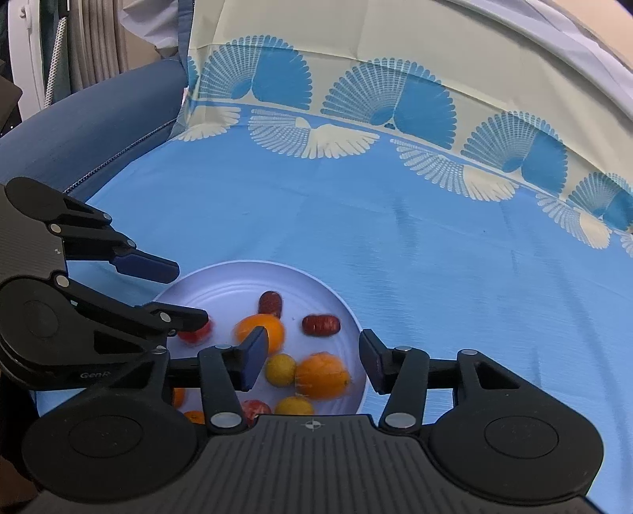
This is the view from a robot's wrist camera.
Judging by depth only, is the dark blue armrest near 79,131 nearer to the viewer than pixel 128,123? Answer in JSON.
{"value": true}

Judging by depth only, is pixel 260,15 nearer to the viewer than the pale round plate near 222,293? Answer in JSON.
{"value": false}

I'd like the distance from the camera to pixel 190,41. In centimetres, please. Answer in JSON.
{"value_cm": 50.9}

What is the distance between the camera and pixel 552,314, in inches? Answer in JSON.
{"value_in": 11.3}

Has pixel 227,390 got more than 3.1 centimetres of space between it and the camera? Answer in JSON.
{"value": true}

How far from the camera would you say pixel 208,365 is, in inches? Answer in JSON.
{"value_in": 3.2}

